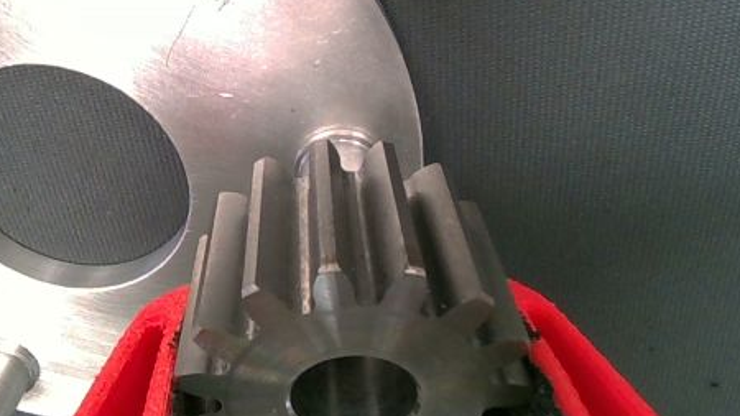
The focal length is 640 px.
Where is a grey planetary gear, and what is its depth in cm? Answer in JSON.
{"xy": [352, 342], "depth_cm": 7.0}
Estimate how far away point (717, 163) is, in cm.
11.2
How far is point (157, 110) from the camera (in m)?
0.106
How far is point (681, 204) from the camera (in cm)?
11.6
